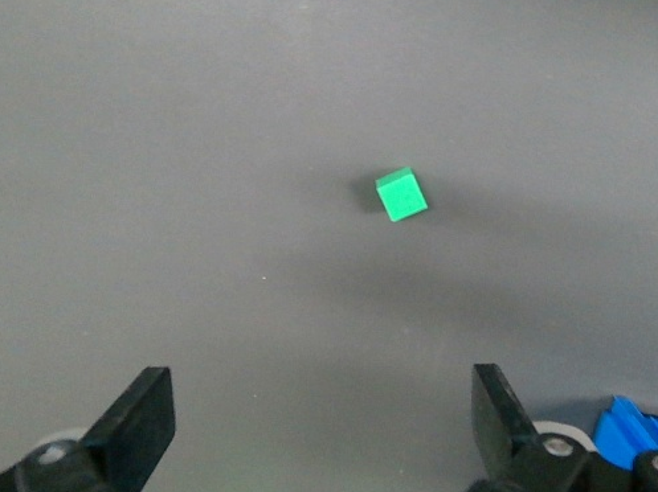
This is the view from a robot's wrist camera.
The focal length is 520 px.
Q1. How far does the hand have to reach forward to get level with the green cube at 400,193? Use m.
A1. 0.316 m.

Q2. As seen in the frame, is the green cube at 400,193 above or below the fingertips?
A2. Above.

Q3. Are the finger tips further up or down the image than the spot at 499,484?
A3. Up.

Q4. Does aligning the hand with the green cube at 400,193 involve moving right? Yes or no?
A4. Yes.

